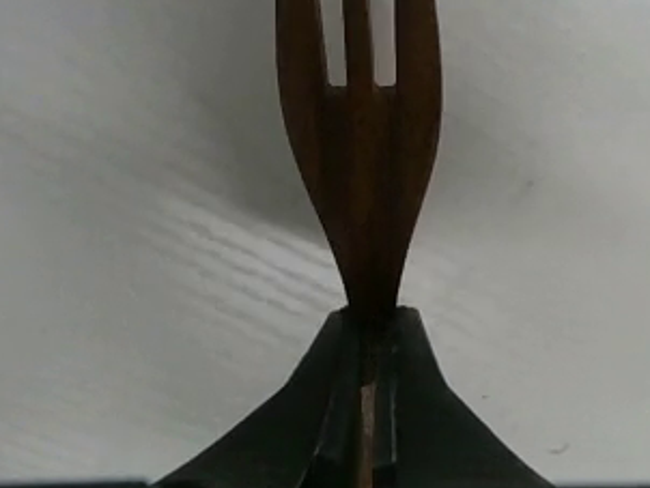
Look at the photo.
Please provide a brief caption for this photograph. Brown fork above a pale surface
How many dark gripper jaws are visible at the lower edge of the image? Two dark gripper jaws are visible.
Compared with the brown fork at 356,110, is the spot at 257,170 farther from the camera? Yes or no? yes
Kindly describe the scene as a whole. A brown fork is held between dark gripper jaws, with its prongs pointing toward the top of the image. Behind it is a plain, pale grey surface with soft shadows and faint diagonal streaks of light.
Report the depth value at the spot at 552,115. 5.9 inches
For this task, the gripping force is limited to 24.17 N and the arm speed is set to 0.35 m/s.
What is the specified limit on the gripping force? 24.17 N
